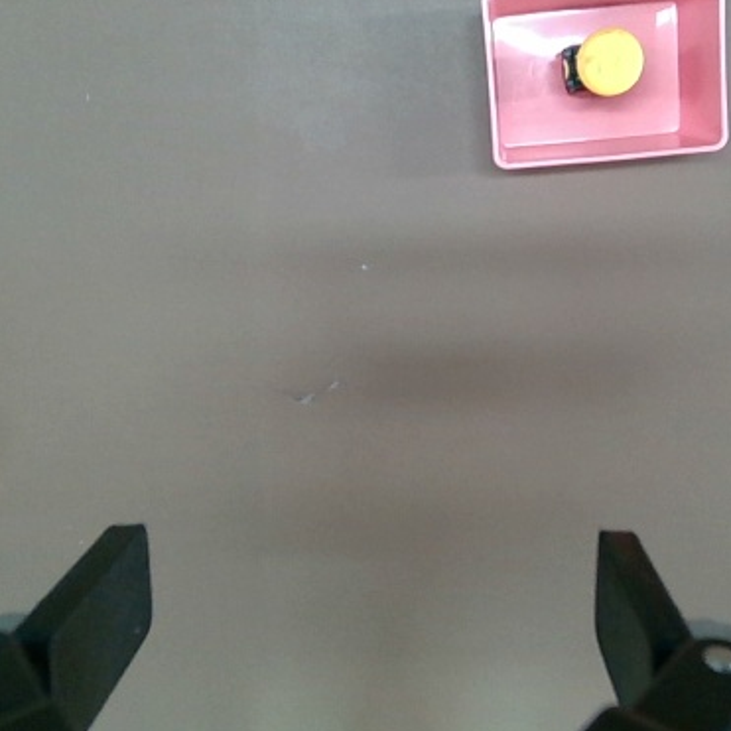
### tool tip to the pink tray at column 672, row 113, in tool frame
right by 0.184 meters, up by 0.128 meters and forward by 0.383 meters

### Can you tell me the distance from the gripper's fingers to the yellow cap?
0.359 meters

